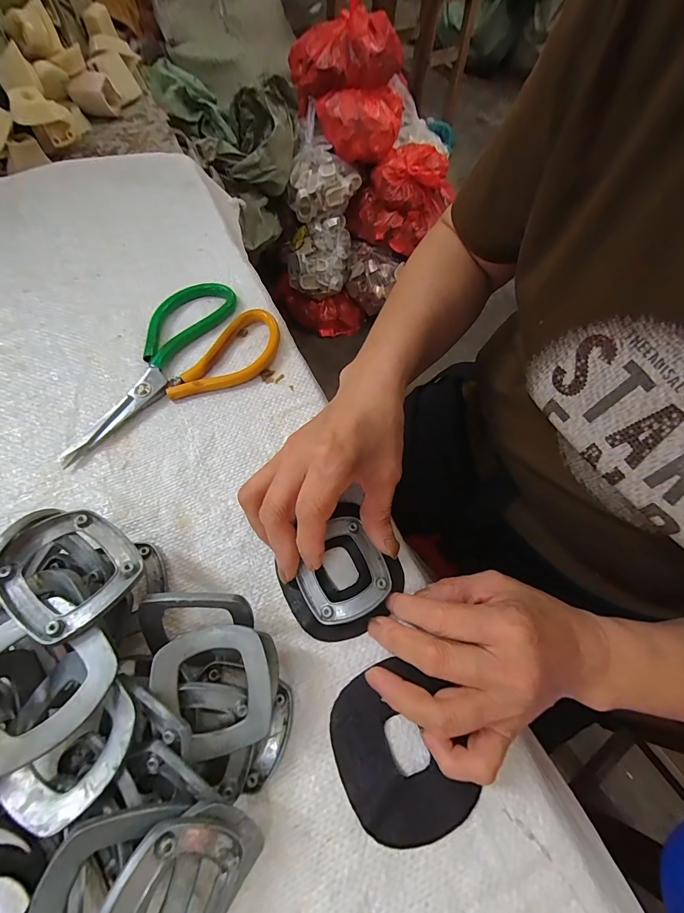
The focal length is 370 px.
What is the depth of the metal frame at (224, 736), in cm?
19.1
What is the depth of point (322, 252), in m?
1.038
